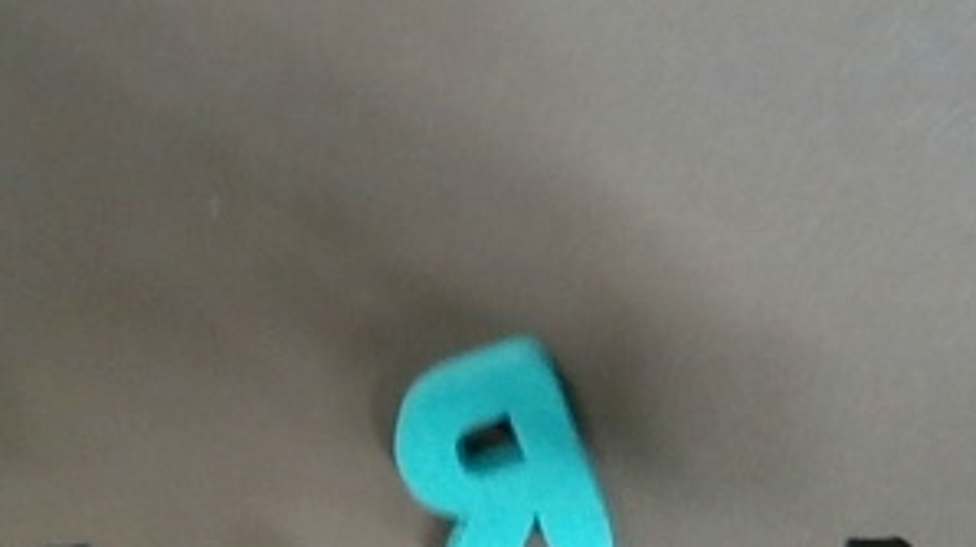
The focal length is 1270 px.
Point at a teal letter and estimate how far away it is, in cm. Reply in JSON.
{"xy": [502, 476], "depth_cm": 17.8}
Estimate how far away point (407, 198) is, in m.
0.18
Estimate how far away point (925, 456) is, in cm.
18.8
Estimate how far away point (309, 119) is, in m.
0.18
